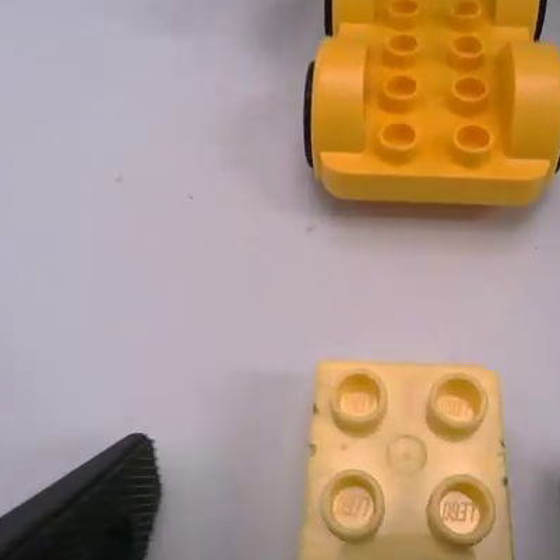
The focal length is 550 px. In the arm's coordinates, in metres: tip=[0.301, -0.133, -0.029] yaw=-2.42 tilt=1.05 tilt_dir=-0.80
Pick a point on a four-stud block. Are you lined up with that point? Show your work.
Four-stud block: at (405, 454)
Going straight down, the gripper lands at: (363, 461)
Error right in the picture ~ 0.007 m
Error up in the picture ~ -0.002 m
Picture right, in the arm's axes = (cos(yaw), sin(yaw)) = (cos(-2.42), sin(-2.42)) = (-0.751, -0.661)
Picture up, in the arm's axes = (-sin(yaw), cos(yaw)) = (0.661, -0.751)
Move = error right * picture right + error up * picture up = 0.007 * (-0.751, -0.661) + (-0.002) * (0.661, -0.751) = (-0.007, -0.003) m
New position = tip + move = (0.301, -0.133) + (-0.007, -0.003) = (0.294, -0.136) m
Distance to move = sqrt((-0.007)**2 + (-0.003)**2) = 0.008 m
Lined up (within 0.02 m)? 0.008 < 0.02, so yes
